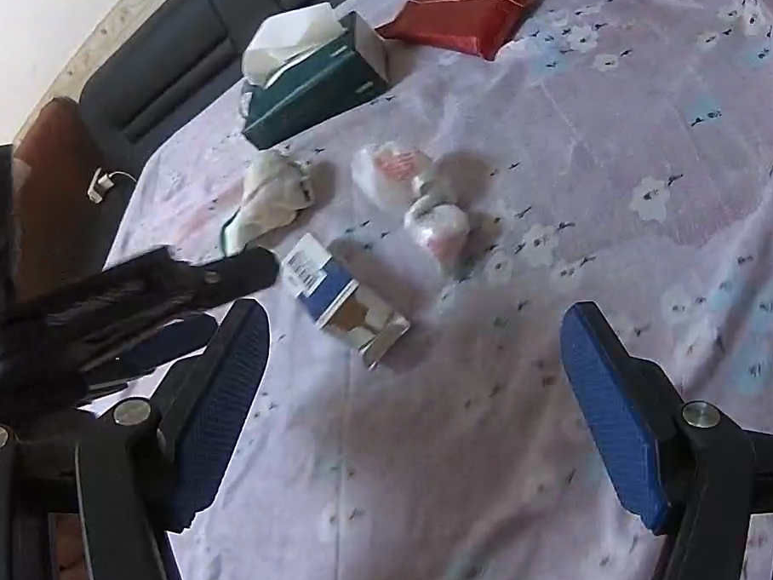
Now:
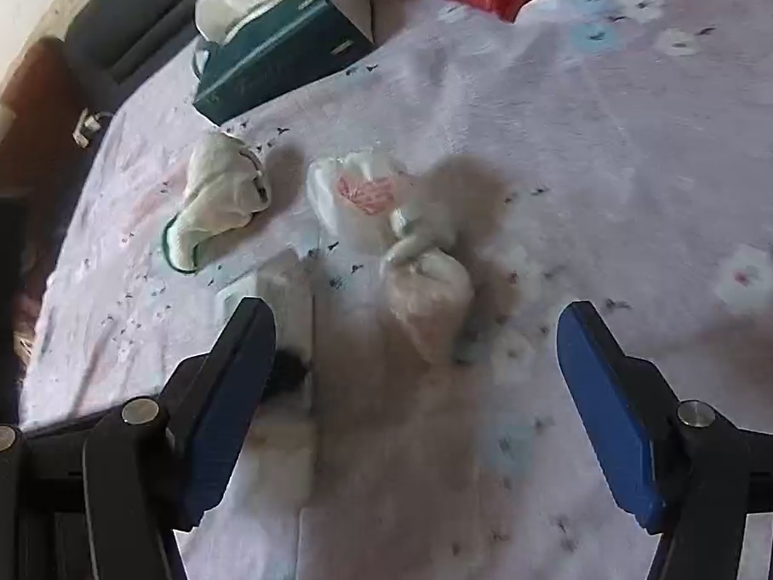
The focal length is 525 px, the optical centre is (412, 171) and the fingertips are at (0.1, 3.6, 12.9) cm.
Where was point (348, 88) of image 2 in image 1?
[372, 114]
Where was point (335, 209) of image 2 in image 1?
[374, 177]
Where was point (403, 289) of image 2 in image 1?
[423, 227]
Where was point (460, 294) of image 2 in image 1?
[461, 226]
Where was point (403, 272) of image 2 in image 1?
[422, 219]
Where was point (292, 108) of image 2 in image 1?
[328, 131]
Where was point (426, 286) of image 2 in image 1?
[438, 223]
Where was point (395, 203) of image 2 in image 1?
[415, 171]
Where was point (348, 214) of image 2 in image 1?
[383, 181]
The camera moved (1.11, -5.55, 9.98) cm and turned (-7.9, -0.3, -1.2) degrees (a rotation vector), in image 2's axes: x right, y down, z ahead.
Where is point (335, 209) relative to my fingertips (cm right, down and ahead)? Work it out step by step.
Match in image 1: (374, 177)
Lens distortion: small
Corrected for the turn = (374, 177) rotated by (7.9, 0.3, 1.2) degrees = (377, 103)
Disparity in y = 103 - 209 = -106 px
Pixels from centre = 103 - 171 = -68 px
Depth = (focal length * move down - pixels from centre * move ahead) / disparity = (525 * (-5.55) - (-68) * 9.98) / (-106) = (-2913.75 - (-678.64)) / (-106) = -2235.11 / (-106) = 21.1 cm
Right of the camera = (x - centre x) * depth / focal length = (335 - 412) * 21.1 / 525 = -3.1 cm
Down from the camera = (y - centre y) * depth / focal length = (209 - 171) * 21.1 / 525 = 1.5 cm
From the fingertips = (right, down, depth) - fingertips = (-3.1, 1.5, 21.1) - (0.1, 3.6, 12.9) = (-3.2, -2.1, 8.2) cm
Between the fingers? no
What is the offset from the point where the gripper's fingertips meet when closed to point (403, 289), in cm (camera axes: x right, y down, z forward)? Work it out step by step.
Match in image 1: (423, 227)
Lens distortion: small
Corrected for the turn = (423, 227) rotated by (7.9, 0.3, 1.2) degrees = (425, 155)
Disparity in y = 155 - 289 = -134 px
Pixels from centre = 155 - 171 = -16 px
Depth = (focal length * move down - pixels from centre * move ahead) / disparity = (525 * (-5.55) - (-16) * 9.98) / (-134) = (-2913.75 - (-159.68)) / (-134) = -2754.07 / (-134) = 20.6 cm
Right of the camera = (x - centre x) * depth / focal length = (403 - 412) * 20.6 / 525 = -0.4 cm
Down from the camera = (y - centre y) * depth / focal length = (289 - 171) * 20.6 / 525 = 4.6 cm
From the fingertips = (right, down, depth) - fingertips = (-0.4, 4.6, 20.6) - (0.1, 3.6, 12.9) = (-0.5, 1.0, 7.7) cm
Between the fingers? no
